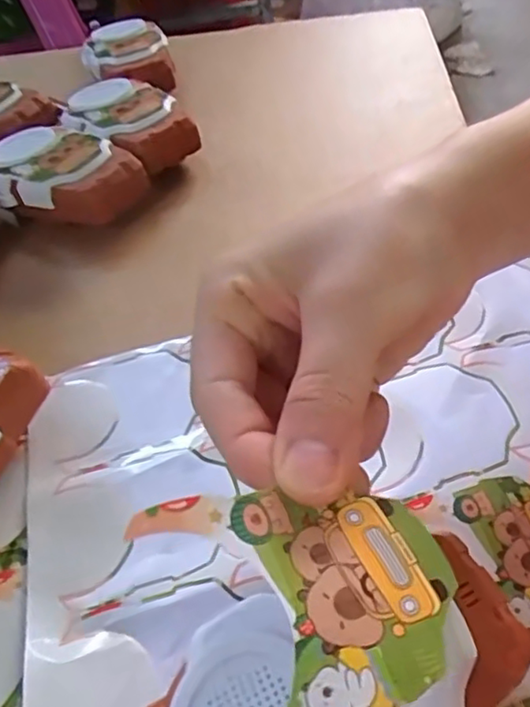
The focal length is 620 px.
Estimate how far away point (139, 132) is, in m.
0.415
